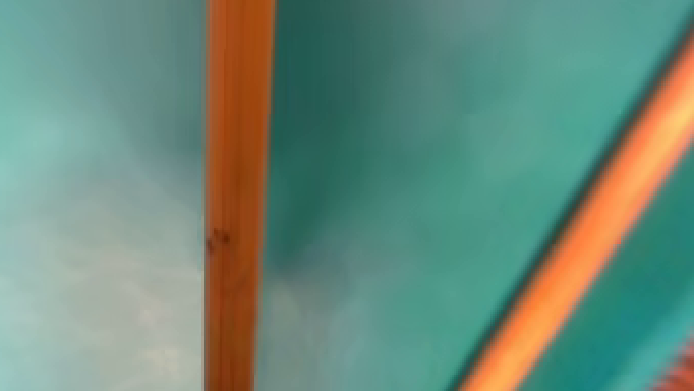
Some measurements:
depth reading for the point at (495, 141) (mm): 111
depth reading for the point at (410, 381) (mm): 129
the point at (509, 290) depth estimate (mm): 123
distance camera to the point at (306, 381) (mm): 127
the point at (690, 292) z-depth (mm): 126
